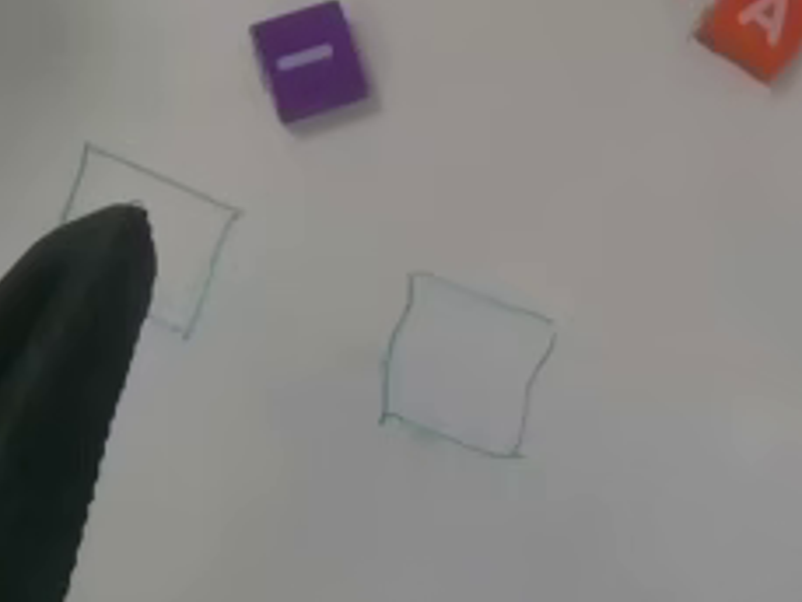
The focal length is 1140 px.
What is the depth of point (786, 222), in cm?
38.5
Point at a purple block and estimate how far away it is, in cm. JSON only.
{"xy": [306, 50], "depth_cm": 35.4}
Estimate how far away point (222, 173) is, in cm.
36.4
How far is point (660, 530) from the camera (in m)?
0.373
